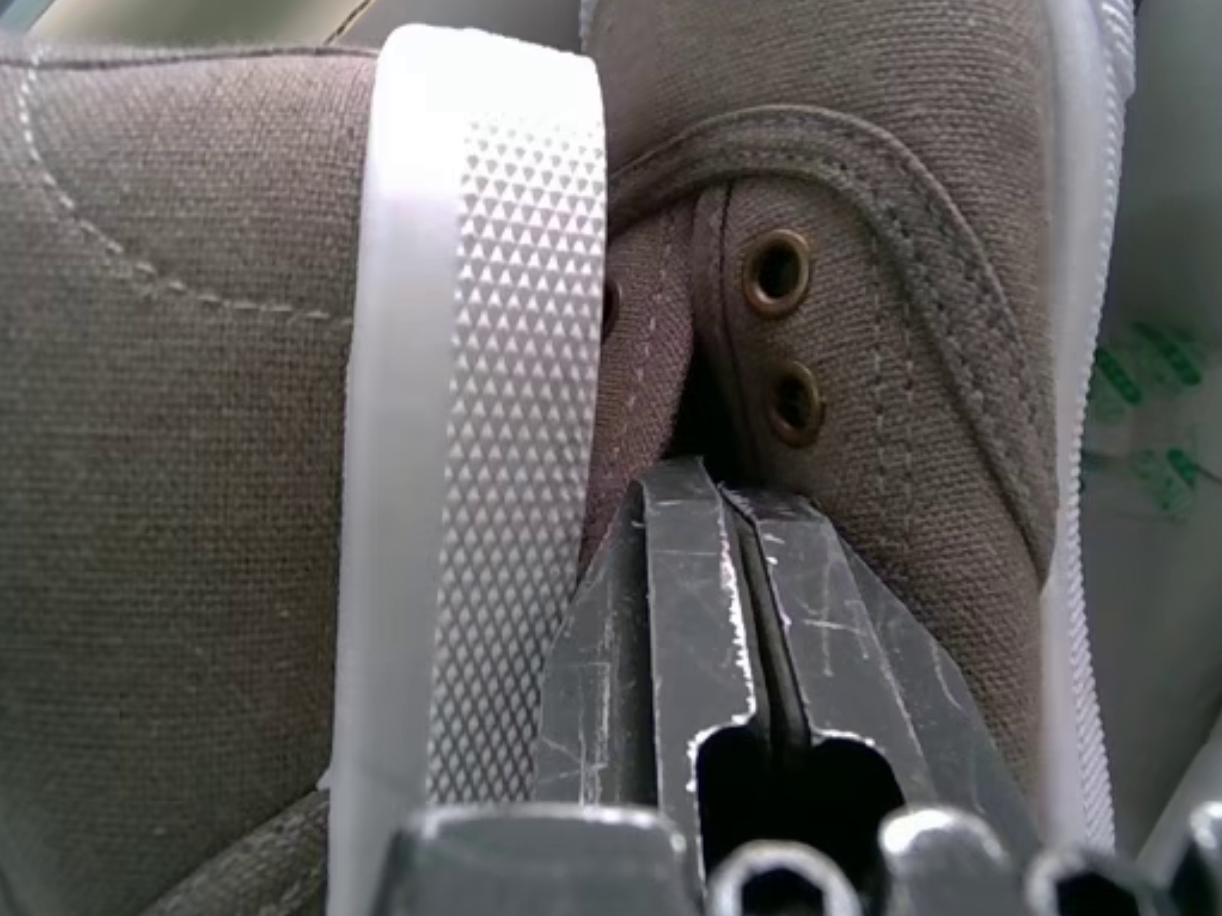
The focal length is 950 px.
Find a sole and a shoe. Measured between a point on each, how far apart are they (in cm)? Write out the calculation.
Sole: pixel (477, 314), depth: about 8.1 cm
Shoe: pixel (864, 84), depth: about 10.0 cm
Gap in the image plane: about 4.6 cm
Depth gap = 10.0 - 8.1 = 1.9 cm
Straight-line distance = sqrt(gap in the image plane^2 + depth gap^2) = sqrt(4.6^2 + 1.9^2) = 5.0 cm
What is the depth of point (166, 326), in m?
0.085
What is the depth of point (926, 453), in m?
0.095
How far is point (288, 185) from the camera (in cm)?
8.8
